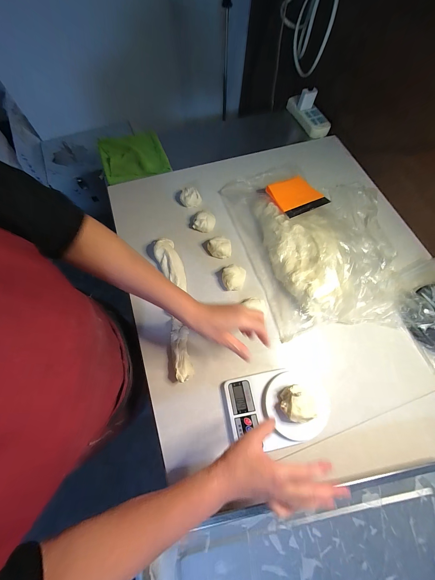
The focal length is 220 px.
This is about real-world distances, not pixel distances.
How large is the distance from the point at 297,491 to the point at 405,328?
448mm

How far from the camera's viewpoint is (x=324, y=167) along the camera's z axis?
0.745m

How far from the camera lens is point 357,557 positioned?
14.87 inches

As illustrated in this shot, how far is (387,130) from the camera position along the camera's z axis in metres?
0.688

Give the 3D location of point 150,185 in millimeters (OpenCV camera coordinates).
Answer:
(-215, -335, 694)

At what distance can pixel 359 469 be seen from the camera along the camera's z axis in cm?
41.4

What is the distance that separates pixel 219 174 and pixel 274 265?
39.8cm

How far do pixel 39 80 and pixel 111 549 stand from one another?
5.761 feet

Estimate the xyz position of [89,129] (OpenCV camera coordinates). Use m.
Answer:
(-0.783, -0.979, 1.329)

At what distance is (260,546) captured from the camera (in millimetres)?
379

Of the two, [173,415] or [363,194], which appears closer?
[173,415]

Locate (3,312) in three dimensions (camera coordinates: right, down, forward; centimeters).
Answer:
(-16.4, 1.7, 16.6)

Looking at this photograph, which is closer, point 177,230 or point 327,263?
point 327,263

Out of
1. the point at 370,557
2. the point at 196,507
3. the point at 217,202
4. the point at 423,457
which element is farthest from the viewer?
the point at 217,202

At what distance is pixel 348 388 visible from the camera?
488 millimetres

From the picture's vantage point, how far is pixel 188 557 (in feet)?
1.215

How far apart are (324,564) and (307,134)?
1.191 metres

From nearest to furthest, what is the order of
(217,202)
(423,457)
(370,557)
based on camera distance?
(370,557), (423,457), (217,202)

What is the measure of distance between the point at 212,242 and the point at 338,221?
1.129ft

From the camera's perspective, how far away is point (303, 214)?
0.589 m

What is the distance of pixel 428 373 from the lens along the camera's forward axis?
19.48 inches

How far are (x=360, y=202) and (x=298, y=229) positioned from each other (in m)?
0.273
